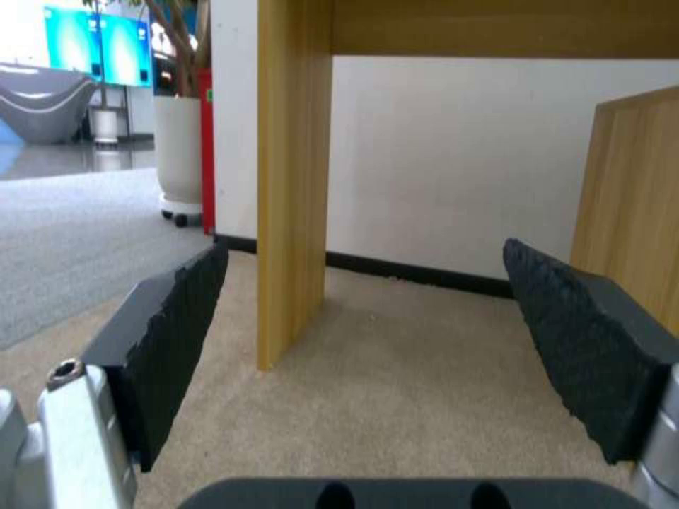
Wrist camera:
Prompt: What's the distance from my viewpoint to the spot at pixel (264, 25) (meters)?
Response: 0.630 m.

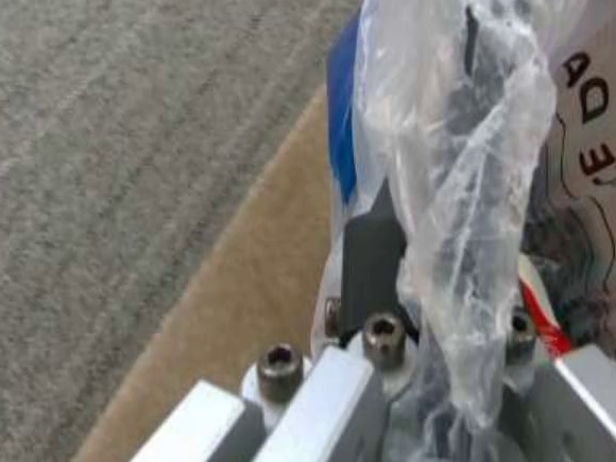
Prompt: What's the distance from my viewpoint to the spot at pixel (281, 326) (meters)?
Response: 0.379 m.

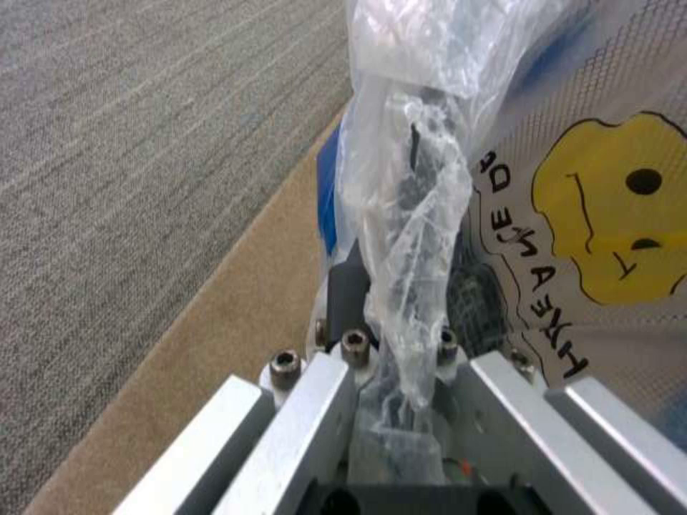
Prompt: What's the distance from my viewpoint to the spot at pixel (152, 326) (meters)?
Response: 0.431 m.

